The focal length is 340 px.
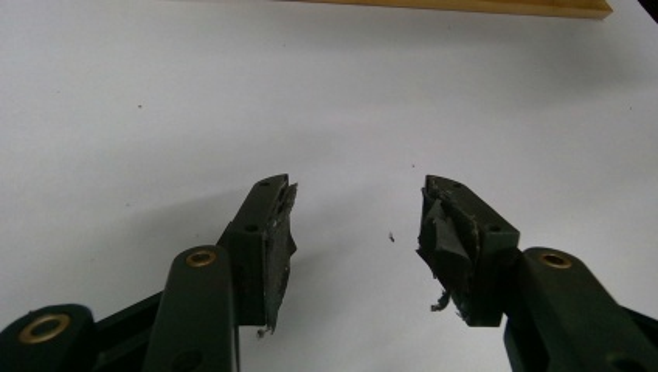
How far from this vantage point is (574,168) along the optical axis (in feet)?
0.80

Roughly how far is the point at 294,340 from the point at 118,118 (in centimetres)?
11.5

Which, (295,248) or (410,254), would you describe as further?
(410,254)

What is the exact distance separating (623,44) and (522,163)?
0.30 metres

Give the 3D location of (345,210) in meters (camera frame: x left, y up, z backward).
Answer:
(-0.008, -0.012, -0.160)

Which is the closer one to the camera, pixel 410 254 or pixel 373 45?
pixel 410 254

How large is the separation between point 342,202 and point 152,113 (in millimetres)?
93

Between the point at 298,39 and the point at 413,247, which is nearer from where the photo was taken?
the point at 413,247

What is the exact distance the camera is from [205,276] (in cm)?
6.5

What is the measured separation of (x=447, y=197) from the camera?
9.2 centimetres

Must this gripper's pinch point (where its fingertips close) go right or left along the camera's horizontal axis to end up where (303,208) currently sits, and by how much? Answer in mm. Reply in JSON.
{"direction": "left", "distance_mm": 22}

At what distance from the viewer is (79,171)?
12.5 cm

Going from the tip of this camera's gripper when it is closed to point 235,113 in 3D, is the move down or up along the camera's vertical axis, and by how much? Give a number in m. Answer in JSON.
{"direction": "up", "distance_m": 0.041}

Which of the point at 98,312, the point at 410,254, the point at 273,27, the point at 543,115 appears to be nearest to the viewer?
the point at 98,312

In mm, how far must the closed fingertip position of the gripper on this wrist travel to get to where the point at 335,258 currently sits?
44

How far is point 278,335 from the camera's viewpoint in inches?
4.95

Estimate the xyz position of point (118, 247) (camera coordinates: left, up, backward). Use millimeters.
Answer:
(75, -22, -119)

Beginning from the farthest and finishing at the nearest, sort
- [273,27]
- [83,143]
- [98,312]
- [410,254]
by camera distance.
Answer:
[273,27]
[410,254]
[83,143]
[98,312]

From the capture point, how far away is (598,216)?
0.751 feet

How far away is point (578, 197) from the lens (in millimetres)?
230

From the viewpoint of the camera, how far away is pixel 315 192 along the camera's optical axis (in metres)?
0.16

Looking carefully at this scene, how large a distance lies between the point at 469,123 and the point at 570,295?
179 millimetres

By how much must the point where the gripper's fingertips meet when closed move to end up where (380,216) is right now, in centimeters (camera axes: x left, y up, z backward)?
(-1.6, -0.8, -5.3)

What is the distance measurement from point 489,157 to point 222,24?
0.18 metres

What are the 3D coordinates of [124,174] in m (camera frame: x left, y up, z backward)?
(0.079, 0.004, -0.131)

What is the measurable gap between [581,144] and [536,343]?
259 mm

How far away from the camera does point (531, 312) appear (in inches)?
2.54
